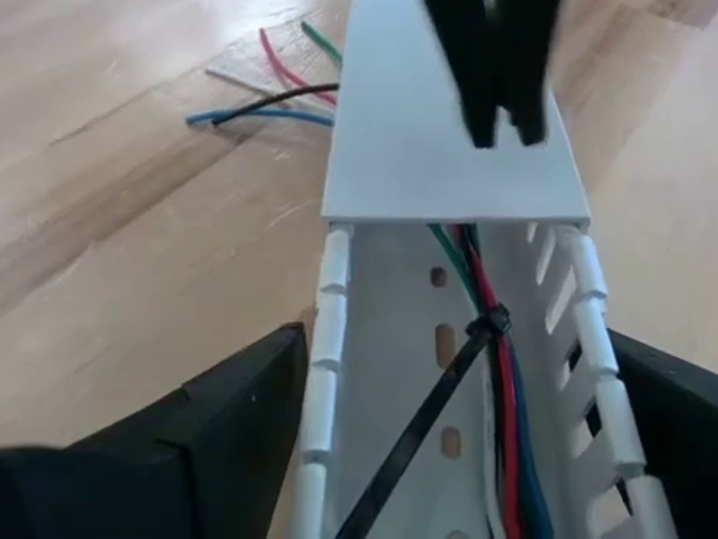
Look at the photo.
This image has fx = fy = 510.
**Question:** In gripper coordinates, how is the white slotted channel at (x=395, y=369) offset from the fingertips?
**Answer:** For the jaws to reach the white slotted channel at (x=395, y=369), they need to travel 0.5in left, 0.5in down and 0.4in forward.

